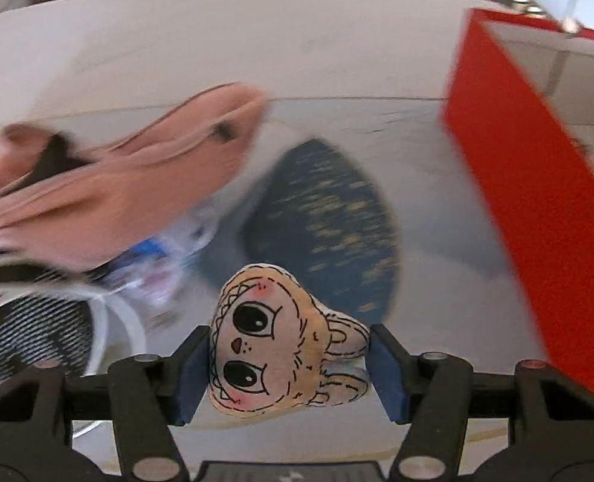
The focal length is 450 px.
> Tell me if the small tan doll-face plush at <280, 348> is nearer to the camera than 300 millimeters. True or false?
True
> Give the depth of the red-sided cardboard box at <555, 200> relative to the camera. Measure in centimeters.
22.7 centimeters
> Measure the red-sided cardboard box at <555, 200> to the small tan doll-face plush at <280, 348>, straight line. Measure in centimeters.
18.6 centimeters
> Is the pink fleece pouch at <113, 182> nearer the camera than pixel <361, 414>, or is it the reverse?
The pink fleece pouch at <113, 182>
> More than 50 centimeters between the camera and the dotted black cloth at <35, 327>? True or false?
False
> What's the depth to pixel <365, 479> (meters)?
0.062 meters
